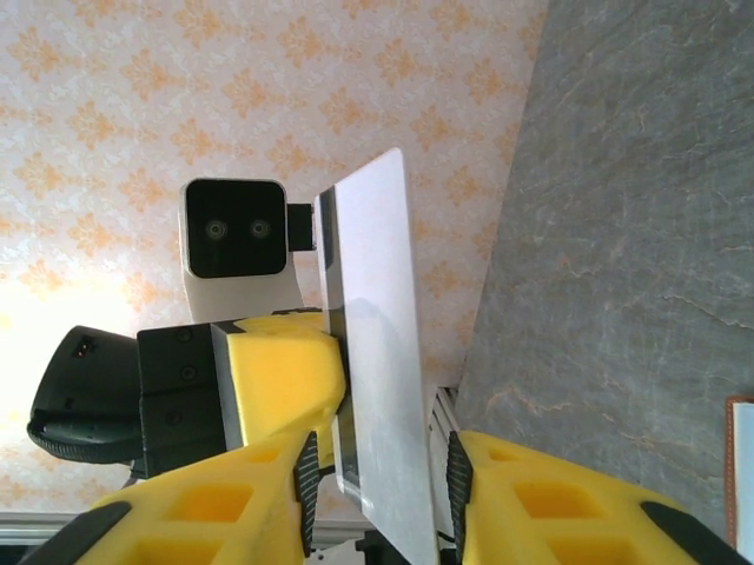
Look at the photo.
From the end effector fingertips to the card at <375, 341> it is 2.5 centimetres.
